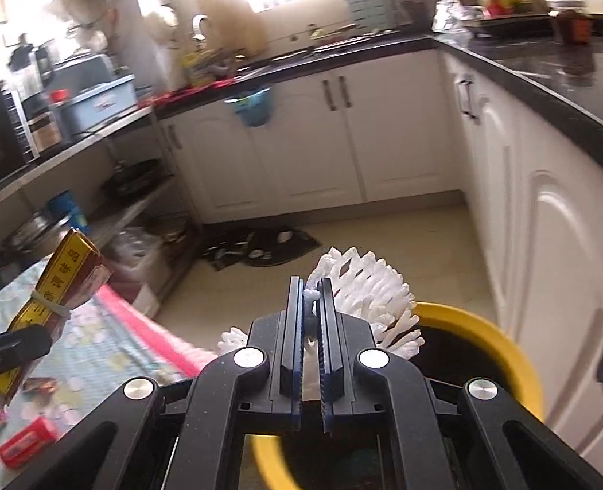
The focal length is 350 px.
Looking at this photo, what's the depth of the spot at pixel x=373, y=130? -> about 132.1cm
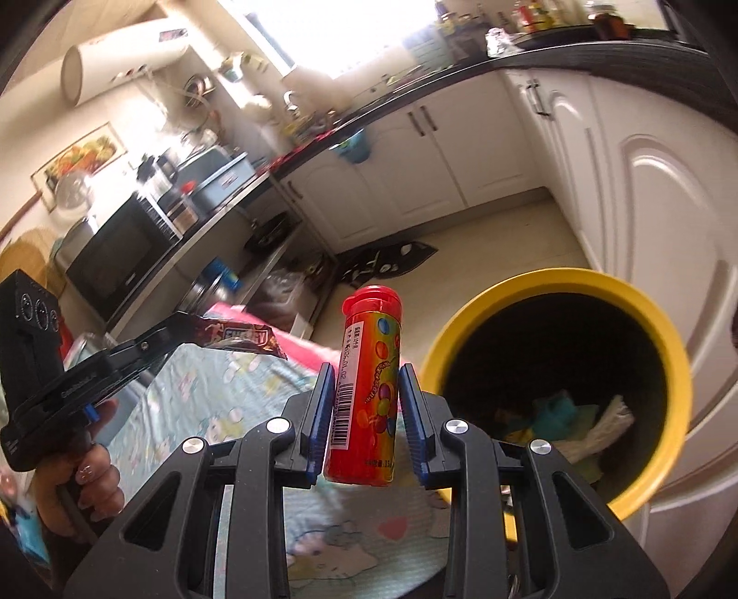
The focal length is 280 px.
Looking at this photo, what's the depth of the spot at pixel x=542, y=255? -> about 96.4cm
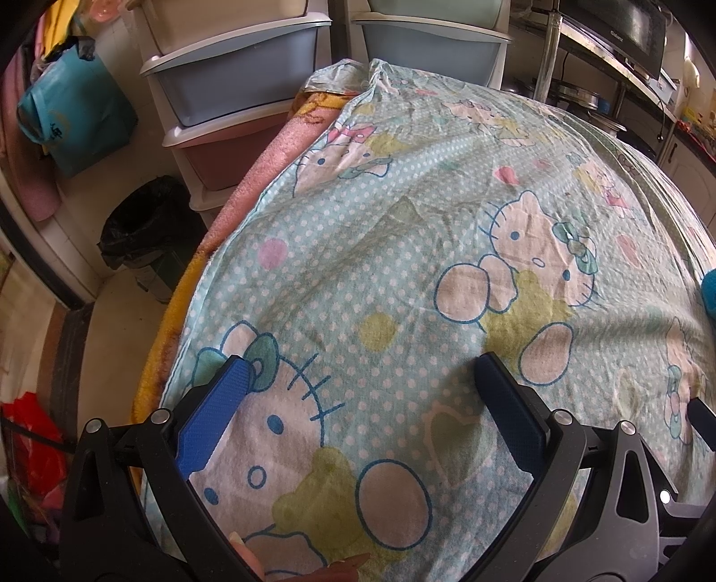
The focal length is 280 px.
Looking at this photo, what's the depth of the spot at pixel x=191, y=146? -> about 42.1cm
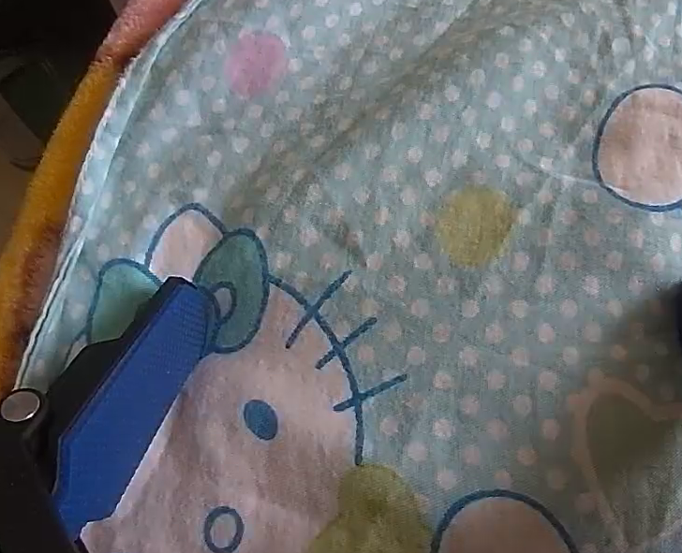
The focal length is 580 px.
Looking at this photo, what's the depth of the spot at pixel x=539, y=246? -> about 11.0cm
